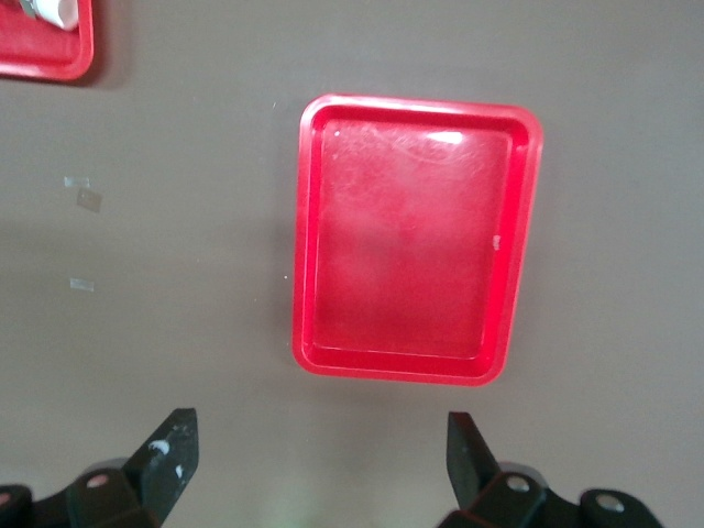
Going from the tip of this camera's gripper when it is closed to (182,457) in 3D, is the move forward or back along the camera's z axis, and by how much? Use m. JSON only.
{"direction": "back", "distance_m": 0.027}

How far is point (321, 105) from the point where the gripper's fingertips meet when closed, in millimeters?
378

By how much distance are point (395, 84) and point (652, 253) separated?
0.373 metres

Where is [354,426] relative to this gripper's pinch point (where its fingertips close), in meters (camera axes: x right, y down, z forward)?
(0.011, 0.161, 0.421)

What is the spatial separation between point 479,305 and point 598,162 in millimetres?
218

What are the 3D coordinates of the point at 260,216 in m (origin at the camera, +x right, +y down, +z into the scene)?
(-0.116, -0.061, 0.521)

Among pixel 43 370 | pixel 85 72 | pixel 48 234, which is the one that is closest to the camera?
pixel 85 72

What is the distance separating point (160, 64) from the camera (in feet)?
1.584

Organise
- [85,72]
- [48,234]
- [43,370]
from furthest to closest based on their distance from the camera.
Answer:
[43,370]
[48,234]
[85,72]

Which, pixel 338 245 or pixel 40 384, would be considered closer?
pixel 338 245

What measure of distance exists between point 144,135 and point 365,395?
0.428 meters

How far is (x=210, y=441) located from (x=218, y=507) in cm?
11.3

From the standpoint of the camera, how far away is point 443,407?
574 mm

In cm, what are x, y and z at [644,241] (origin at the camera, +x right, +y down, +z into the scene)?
(35.2, -3.0, 51.3)

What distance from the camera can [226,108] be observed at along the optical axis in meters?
0.492

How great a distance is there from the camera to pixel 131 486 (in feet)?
0.364

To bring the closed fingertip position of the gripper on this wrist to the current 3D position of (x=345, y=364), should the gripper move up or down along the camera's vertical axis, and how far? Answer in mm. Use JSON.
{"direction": "down", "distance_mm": 65}

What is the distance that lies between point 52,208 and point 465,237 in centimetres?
51.4

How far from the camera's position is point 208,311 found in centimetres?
55.3

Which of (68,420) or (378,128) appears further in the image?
(68,420)

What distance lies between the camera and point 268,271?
0.537 metres

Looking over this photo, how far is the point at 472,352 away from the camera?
0.550 metres

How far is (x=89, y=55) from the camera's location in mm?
463

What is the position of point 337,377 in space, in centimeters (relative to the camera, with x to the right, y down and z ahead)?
(-2.4, 15.0, 56.8)

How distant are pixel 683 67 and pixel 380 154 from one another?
346 millimetres

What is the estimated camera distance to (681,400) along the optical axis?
0.561 metres

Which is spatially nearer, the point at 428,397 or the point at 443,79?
the point at 443,79
